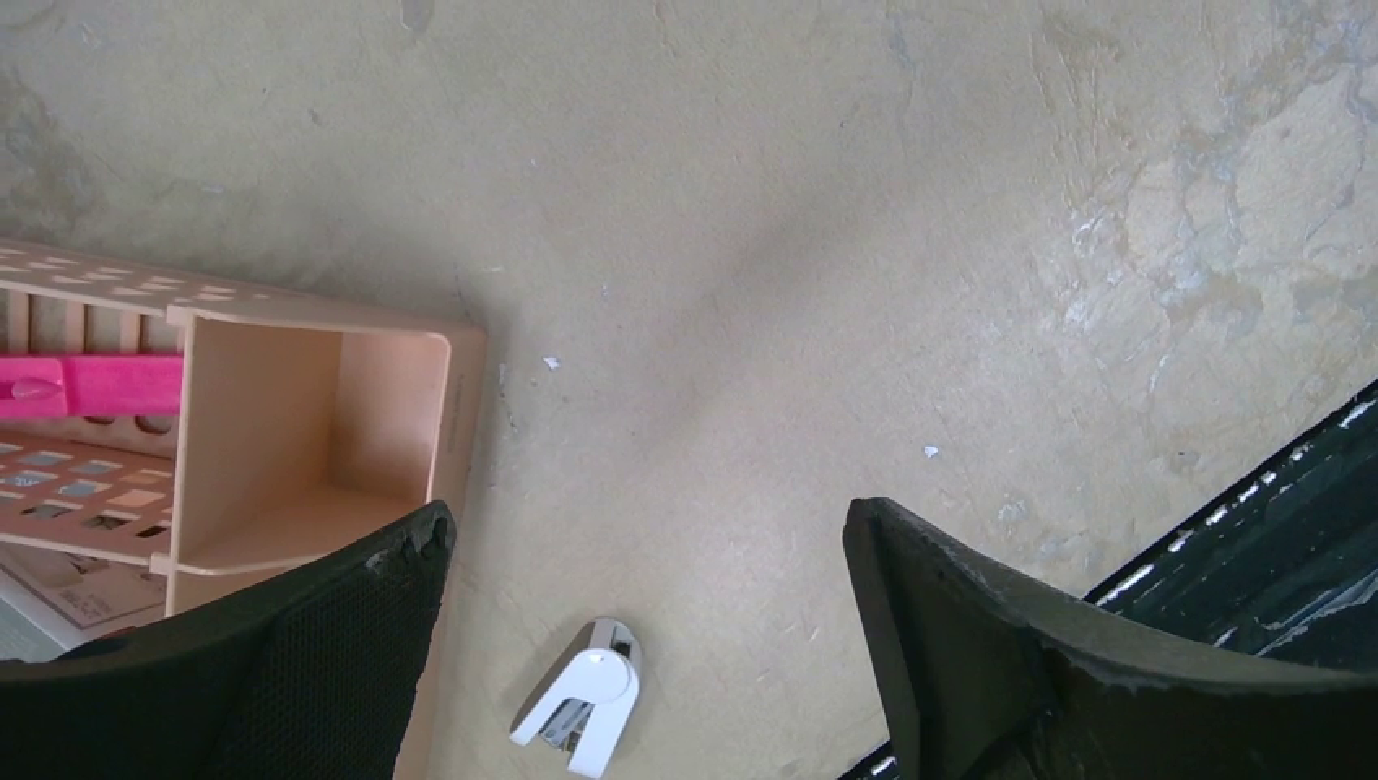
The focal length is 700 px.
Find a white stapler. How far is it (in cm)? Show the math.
Location: (576, 710)
Edge pixels: (548, 673), (630, 714)
Size in the image = sqrt((630 - 548)^2 + (714 - 673)^2) = 92 px
True size ≈ 3.9 cm
Distance = focal length * true size / size in the image = 700 * 3.9 / 92 = 29.7 cm
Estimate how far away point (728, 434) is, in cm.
29.9
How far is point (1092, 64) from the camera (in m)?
0.27
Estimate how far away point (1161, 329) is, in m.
0.29
